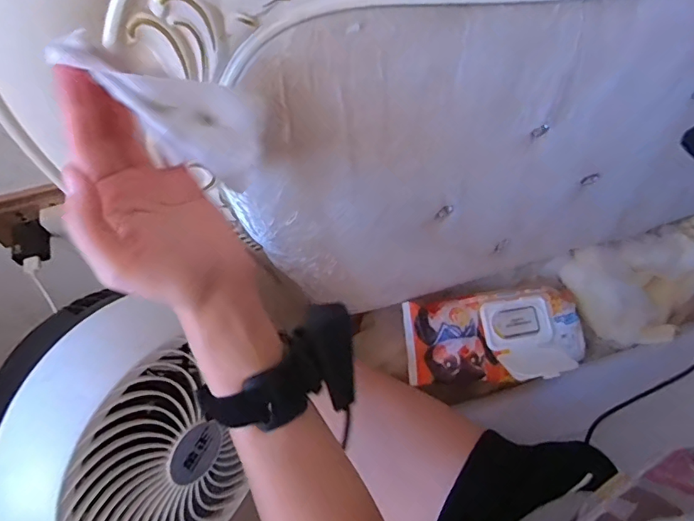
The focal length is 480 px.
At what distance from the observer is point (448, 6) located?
14.02 inches

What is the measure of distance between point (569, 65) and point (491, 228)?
23.0 cm

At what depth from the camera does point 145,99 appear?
0.25 metres

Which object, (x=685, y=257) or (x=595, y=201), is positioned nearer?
(x=595, y=201)

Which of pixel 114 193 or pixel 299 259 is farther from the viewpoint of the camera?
pixel 299 259

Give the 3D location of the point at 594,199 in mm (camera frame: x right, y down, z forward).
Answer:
(333, -81, 640)

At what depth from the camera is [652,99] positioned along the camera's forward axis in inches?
19.53

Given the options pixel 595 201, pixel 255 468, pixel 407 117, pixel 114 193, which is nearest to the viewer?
pixel 114 193

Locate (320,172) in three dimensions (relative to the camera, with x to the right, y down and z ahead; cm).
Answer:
(-2.2, -7.4, 39.9)

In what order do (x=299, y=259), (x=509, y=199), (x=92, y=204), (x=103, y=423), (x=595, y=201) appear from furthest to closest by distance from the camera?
(x=595, y=201)
(x=509, y=199)
(x=299, y=259)
(x=103, y=423)
(x=92, y=204)

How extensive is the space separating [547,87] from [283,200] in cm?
26.5

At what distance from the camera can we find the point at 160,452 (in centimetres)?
36.8

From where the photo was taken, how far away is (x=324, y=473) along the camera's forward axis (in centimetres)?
30.7

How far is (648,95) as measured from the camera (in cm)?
48.7

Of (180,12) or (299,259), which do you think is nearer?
(180,12)

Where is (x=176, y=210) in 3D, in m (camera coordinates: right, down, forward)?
(-0.100, -0.029, 0.277)

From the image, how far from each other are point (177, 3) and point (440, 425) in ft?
1.56

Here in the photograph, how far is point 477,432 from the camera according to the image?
55.1 cm

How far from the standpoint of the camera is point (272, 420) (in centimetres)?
28.1

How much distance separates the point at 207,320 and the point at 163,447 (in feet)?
0.54

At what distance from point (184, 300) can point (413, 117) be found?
0.24 meters

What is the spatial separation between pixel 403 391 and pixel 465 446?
8.9cm

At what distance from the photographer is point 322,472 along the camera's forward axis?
12.04 inches
